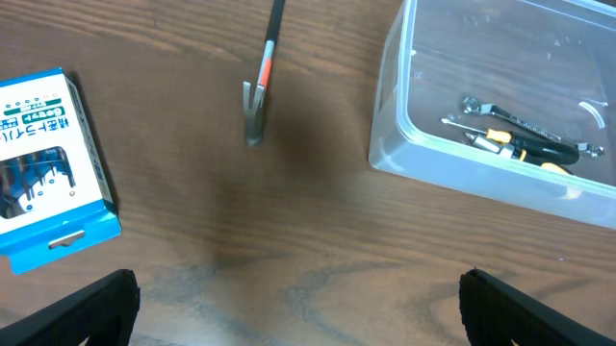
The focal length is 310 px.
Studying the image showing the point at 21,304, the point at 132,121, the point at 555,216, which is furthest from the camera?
the point at 555,216

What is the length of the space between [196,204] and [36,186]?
0.12 meters

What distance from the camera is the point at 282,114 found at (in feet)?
0.99

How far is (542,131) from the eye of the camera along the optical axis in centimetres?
34.8

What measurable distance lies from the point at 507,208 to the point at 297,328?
236 millimetres

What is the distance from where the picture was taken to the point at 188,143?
278 mm

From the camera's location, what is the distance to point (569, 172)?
0.33m

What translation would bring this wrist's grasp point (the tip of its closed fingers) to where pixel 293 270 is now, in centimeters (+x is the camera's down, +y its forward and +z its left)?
(4.7, 16.5, 1.3)

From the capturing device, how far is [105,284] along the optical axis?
78 millimetres

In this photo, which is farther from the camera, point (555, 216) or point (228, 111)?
point (555, 216)

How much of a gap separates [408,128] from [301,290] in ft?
0.51

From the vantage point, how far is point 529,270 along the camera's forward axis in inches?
11.66

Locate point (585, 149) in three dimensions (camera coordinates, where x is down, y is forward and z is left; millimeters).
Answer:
(-27, 350, -312)

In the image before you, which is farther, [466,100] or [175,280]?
[466,100]

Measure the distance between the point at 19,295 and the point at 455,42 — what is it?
47.5cm

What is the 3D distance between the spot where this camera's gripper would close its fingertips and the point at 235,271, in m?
0.17

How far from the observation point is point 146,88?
0.29m

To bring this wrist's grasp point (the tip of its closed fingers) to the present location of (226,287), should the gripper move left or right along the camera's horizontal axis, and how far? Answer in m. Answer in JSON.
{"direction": "left", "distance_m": 0.065}

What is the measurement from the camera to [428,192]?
0.30m

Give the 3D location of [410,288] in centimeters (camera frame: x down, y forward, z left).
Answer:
(10.1, 27.2, -8.8)

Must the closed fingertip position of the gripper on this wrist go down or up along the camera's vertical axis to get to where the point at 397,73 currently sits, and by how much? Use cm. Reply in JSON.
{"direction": "up", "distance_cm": 10.7}

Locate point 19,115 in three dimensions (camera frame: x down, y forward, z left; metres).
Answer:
(-0.044, 0.238, 0.223)

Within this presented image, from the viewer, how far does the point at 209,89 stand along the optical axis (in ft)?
0.97

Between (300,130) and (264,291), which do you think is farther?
(300,130)

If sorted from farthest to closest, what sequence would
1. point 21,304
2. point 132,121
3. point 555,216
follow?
point 555,216 > point 132,121 > point 21,304

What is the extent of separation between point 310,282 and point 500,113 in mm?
275

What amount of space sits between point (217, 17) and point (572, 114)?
0.42m
